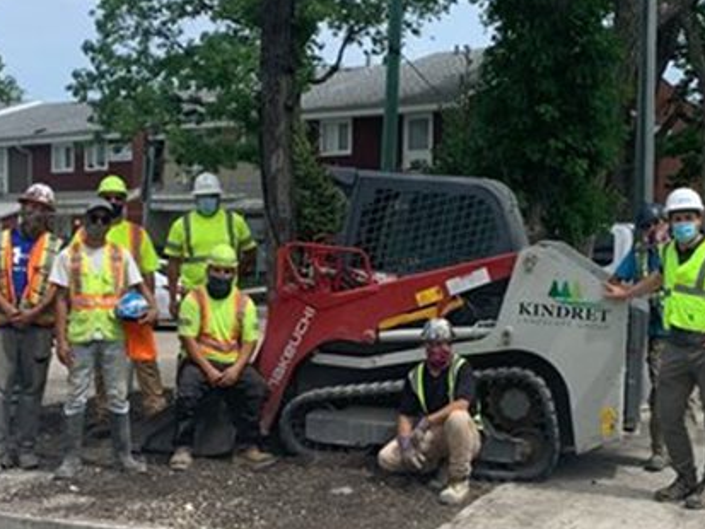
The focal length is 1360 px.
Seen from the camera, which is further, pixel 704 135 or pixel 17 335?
pixel 704 135

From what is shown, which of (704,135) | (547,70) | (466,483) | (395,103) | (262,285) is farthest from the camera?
(262,285)

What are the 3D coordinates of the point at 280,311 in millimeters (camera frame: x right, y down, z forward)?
(-529, 346, 10016)

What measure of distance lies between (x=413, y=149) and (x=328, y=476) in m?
30.9

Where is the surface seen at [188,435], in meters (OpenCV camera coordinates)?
(-1.20, 1.25, 9.88)

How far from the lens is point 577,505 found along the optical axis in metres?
8.80

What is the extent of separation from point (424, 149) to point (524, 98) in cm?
2744

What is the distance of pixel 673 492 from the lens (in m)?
8.90

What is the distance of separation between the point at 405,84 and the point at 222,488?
32.9 metres

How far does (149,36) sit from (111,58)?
1117mm

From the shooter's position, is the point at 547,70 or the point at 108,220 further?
the point at 547,70

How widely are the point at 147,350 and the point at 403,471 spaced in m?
2.28

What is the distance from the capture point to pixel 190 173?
38.4 meters

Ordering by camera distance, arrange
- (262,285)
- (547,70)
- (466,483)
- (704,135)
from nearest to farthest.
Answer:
(466,483) < (547,70) < (704,135) < (262,285)

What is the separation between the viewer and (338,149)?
137 feet

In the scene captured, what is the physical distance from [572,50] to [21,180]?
42.5 metres

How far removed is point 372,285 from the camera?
385 inches

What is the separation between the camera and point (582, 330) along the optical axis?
9.28 meters

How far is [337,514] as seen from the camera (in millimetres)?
8453

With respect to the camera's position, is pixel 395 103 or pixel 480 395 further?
pixel 395 103

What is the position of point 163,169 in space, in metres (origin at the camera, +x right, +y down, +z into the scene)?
(-6.33, -3.16, 45.58)

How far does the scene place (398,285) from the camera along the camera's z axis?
31.8 ft

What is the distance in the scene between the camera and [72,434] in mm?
9377
